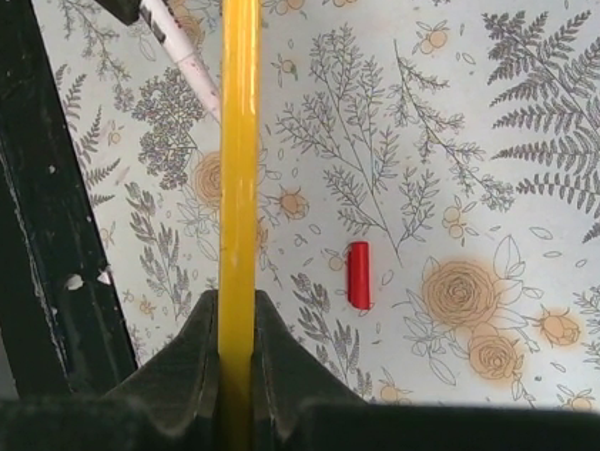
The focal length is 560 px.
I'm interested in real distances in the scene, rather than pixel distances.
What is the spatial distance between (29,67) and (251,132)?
1.341 ft

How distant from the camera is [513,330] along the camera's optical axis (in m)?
0.340

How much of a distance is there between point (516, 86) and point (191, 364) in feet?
0.979

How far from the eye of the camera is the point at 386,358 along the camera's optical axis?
0.360m

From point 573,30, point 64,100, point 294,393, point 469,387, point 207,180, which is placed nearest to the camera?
point 294,393

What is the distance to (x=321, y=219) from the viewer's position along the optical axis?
367mm

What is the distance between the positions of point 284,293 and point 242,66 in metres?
0.294

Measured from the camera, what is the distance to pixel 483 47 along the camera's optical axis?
0.337 m

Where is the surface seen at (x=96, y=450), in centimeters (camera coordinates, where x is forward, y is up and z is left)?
(3.2, -1.3, 1.2)

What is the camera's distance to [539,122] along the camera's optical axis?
33.1cm

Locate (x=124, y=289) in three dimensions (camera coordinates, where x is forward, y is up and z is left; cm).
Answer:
(41.0, -4.8, 13.2)

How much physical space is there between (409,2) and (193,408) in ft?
1.074

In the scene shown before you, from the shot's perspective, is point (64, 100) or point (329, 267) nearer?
point (329, 267)

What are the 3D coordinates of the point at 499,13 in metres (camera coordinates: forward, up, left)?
(0.334, 0.122, -0.114)

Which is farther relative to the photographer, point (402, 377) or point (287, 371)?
point (402, 377)

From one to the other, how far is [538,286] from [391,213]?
9.3 centimetres

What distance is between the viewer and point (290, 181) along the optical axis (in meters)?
0.372

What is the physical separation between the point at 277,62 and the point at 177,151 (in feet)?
0.307

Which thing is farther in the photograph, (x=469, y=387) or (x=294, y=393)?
(x=469, y=387)

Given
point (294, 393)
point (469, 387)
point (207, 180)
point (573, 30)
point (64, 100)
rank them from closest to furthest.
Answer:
1. point (294, 393)
2. point (573, 30)
3. point (469, 387)
4. point (207, 180)
5. point (64, 100)

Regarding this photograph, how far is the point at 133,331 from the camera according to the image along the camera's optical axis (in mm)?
410

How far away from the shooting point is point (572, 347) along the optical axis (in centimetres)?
33.2

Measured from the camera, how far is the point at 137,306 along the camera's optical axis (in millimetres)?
408
